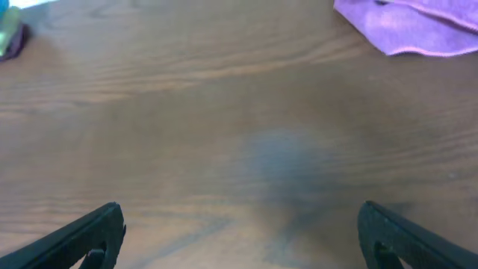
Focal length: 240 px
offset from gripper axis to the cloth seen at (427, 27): Right: 0.21 m; up: 0.07 m.
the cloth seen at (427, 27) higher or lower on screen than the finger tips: Higher.
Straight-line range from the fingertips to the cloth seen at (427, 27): 0.32 m.
